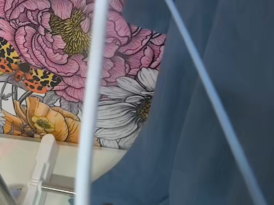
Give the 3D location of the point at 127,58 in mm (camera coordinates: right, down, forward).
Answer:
(-19, -72, 500)

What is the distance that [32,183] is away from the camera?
55.6cm

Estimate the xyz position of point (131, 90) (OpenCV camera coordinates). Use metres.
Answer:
(-0.017, -0.022, 0.556)

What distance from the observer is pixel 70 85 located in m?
0.558

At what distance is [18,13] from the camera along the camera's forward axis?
1.438ft

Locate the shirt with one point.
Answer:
[255, 59]

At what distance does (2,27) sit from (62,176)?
335 mm

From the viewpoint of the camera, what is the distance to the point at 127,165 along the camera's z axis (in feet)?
1.820

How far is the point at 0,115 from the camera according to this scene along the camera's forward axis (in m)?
0.646

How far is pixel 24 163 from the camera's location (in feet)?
2.063

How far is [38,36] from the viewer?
1.547 feet

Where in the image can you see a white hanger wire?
[89,144]

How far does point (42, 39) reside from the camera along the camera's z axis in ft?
1.558

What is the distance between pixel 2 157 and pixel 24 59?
264 mm
